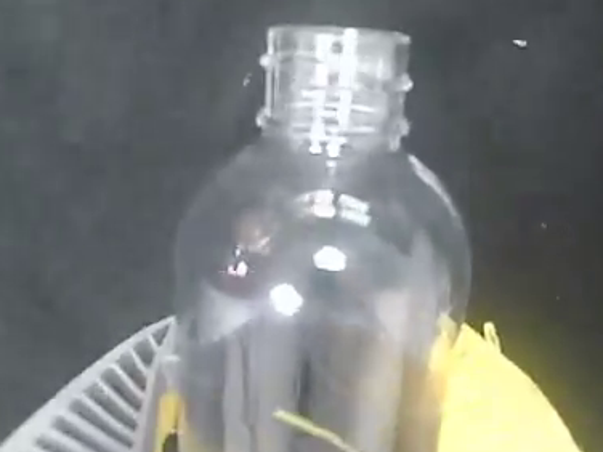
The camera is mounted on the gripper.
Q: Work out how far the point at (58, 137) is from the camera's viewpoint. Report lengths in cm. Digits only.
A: 13.3
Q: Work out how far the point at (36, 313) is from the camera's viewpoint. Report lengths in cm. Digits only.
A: 14.4
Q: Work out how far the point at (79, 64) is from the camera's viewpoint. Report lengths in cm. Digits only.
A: 12.9
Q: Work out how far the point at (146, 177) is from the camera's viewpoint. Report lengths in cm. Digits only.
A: 13.5
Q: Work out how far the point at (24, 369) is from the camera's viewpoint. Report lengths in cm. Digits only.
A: 14.8
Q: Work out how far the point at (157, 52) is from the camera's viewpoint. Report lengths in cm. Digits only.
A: 12.8
